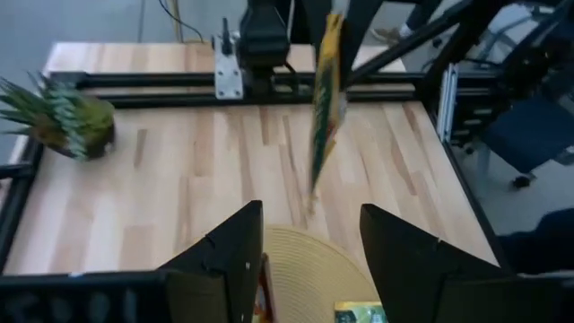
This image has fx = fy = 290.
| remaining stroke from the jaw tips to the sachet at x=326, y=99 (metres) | 0.026 |
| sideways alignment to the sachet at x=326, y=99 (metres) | right by 0.005 |
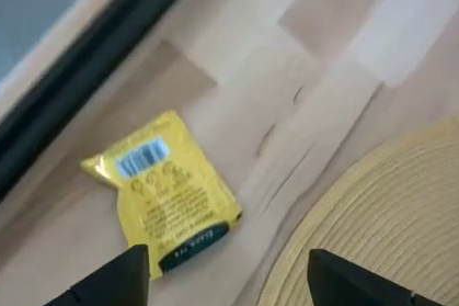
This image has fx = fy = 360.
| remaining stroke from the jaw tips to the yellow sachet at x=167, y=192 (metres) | 0.085 |
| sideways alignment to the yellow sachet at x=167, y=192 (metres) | left by 0.029 |
